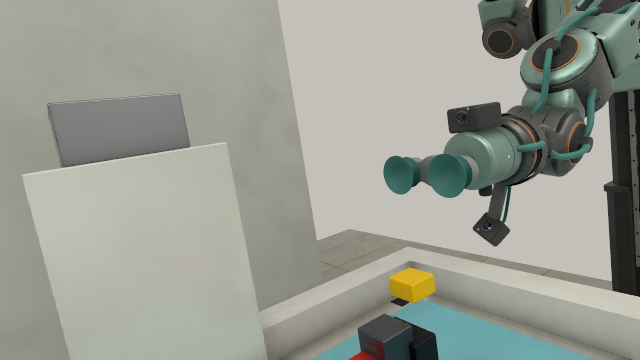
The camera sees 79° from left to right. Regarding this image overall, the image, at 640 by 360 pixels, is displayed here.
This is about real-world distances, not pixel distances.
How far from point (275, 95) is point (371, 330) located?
2.28m

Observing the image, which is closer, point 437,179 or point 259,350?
point 437,179

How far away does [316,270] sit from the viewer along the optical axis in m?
2.66

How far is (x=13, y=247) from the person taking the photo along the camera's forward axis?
1.73 metres

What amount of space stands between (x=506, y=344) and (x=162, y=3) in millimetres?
2241

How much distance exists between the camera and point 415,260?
63.7cm

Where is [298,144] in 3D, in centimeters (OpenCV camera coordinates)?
(-14.2, -23.5, 255.8)

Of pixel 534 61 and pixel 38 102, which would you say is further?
pixel 38 102

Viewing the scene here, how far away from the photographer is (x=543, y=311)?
472 millimetres

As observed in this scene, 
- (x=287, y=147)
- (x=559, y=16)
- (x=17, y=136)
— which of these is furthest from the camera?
(x=287, y=147)

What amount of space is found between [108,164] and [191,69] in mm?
1967

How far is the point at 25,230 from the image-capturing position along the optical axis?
68.88 inches

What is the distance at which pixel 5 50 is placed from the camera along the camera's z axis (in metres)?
1.70

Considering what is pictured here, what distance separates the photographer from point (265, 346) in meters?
0.45

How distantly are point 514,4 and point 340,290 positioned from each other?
30.17 inches

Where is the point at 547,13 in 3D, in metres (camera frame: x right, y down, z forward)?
(0.493, -0.361, 0.839)

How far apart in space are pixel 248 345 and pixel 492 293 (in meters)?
0.33

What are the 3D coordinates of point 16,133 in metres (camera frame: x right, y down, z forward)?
(-1.352, -0.207, 1.724)

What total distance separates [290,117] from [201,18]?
30.35 inches

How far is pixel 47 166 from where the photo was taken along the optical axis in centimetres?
179.0

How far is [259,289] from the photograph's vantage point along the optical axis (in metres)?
2.42

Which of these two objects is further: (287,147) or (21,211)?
(287,147)

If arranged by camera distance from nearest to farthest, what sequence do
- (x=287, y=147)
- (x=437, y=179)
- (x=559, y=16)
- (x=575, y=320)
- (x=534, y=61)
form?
(x=437, y=179) < (x=534, y=61) < (x=575, y=320) < (x=559, y=16) < (x=287, y=147)
